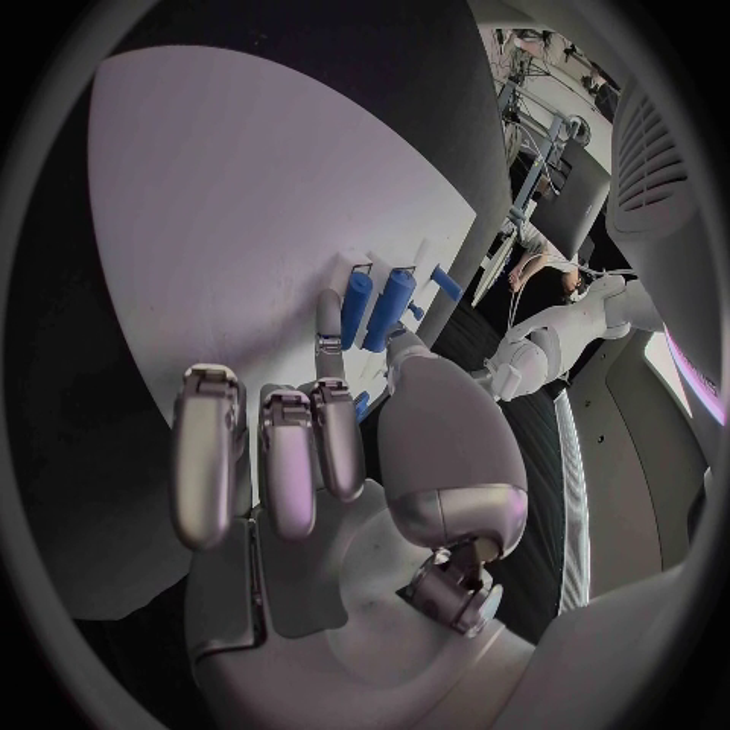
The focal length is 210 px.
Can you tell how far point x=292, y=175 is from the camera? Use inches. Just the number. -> 2.6
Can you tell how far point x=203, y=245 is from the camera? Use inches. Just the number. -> 2.2
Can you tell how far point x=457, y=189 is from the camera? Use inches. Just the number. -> 6.7
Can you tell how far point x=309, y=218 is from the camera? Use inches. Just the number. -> 3.4
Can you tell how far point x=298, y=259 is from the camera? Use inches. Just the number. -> 3.8
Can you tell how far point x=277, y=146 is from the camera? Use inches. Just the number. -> 2.2
